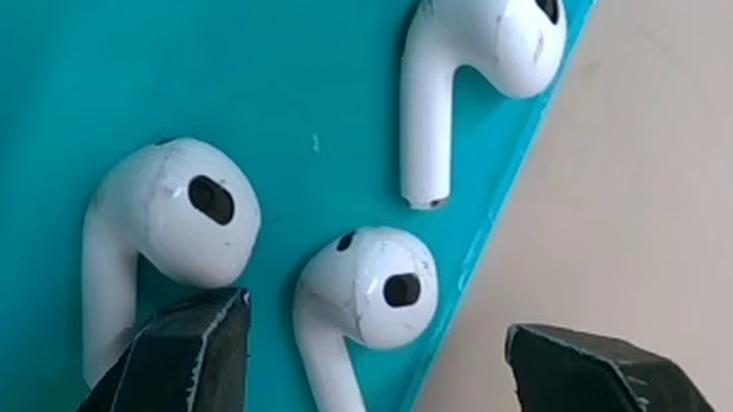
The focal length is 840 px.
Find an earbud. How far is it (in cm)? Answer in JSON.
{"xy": [368, 284], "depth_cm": 10.1}
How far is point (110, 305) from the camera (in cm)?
9.3
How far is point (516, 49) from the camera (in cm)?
9.5
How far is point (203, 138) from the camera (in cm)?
9.6
